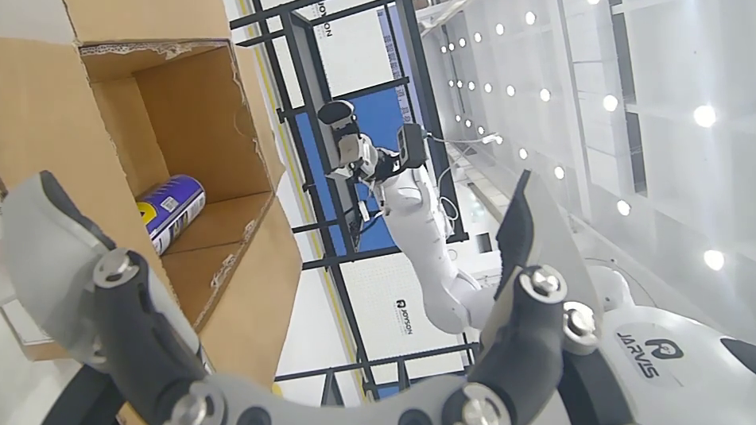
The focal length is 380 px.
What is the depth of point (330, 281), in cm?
359.1
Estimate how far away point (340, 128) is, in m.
0.634
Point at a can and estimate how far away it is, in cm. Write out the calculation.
Pixel: (170, 205)
Edges: (151, 192), (186, 225)
Size in pixels = sqrt((186 - 151)^2 + (225 - 192)^2) = 48 px
Actual size: about 5.9 cm
Depth = focal length * actual size / size in pixels = 380 * 5.9 / 48 = 46.7 cm
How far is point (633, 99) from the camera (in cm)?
432.9
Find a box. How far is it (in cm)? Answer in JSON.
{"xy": [153, 94], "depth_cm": 54.7}
